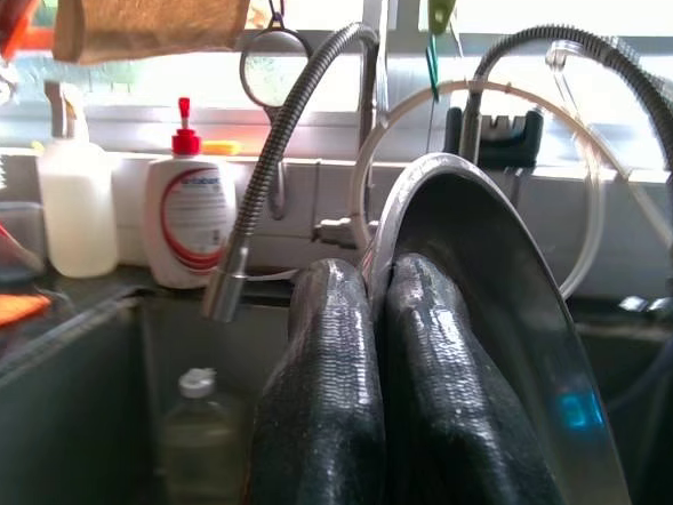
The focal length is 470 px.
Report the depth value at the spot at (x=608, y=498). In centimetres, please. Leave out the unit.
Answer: 19.0
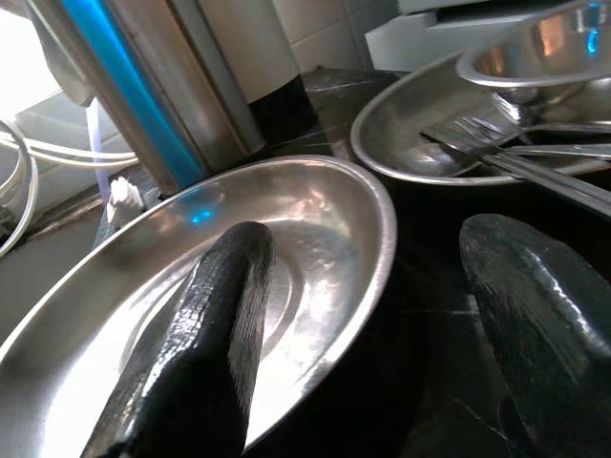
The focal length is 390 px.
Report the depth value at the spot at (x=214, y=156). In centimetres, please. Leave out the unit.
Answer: 32.2
